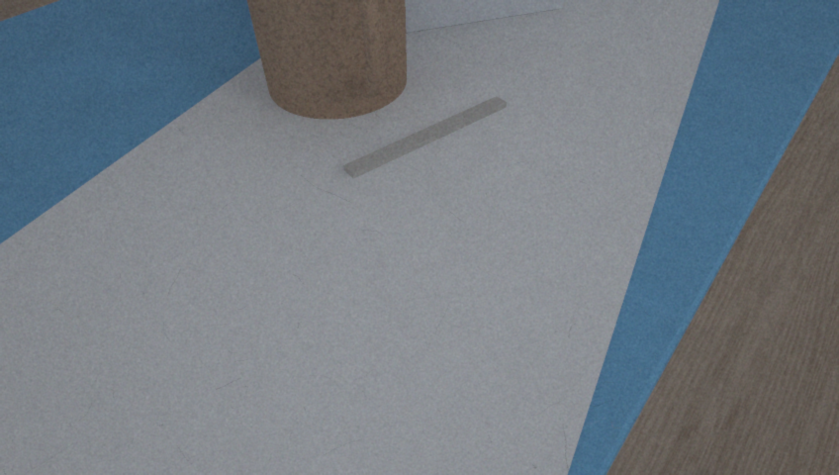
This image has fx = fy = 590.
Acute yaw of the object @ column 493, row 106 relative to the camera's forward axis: 54°
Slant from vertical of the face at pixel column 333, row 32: 1°
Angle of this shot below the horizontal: 44°
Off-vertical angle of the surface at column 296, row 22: 1°
